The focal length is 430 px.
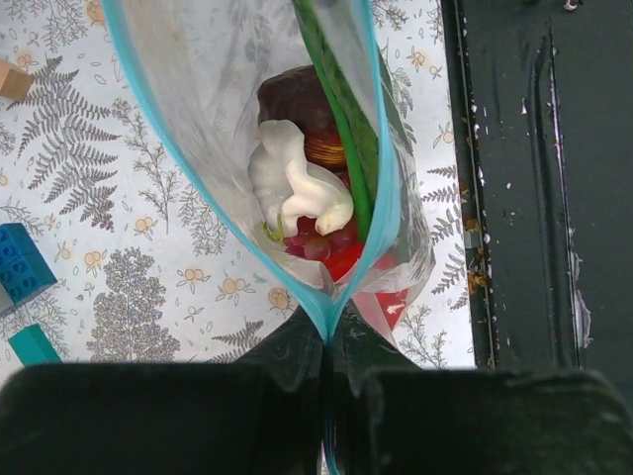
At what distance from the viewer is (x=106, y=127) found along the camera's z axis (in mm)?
375

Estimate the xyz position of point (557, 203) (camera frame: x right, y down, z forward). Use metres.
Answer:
(0.183, -0.026, 0.314)

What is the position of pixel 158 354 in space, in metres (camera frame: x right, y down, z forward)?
(-0.140, 0.105, 0.384)

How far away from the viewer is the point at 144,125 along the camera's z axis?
0.369m

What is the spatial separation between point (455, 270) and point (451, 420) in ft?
1.048

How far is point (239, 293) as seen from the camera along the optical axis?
366 millimetres

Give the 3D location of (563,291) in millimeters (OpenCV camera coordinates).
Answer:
(191, 42, 318)

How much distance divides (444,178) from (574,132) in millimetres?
100

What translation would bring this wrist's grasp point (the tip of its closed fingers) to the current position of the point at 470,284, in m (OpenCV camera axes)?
(0.118, 0.017, 0.185)

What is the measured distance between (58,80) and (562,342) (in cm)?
47.4

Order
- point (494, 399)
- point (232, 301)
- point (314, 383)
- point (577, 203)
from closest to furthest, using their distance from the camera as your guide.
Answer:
point (494, 399)
point (314, 383)
point (577, 203)
point (232, 301)

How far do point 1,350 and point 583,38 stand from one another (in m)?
0.566

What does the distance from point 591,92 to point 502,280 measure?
6.02 inches

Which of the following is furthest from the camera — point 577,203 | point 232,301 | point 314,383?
point 232,301

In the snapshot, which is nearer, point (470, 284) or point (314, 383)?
point (314, 383)

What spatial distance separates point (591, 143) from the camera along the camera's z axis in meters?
0.305

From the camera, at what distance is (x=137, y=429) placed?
31 mm

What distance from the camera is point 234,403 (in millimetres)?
33

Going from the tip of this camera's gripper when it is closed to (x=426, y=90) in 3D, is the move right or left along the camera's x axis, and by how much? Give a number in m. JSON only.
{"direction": "right", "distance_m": 0.081}

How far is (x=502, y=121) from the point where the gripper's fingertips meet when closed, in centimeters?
24.3

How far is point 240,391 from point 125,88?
0.395m

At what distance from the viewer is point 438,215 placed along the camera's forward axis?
33.2 centimetres

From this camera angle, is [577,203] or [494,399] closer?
[494,399]

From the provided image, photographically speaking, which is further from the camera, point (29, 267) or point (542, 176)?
point (29, 267)

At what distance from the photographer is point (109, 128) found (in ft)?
1.228

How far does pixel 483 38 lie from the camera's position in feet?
1.029

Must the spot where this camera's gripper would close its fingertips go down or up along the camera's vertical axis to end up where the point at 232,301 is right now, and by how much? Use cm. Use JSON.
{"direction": "down", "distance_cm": 3.4}
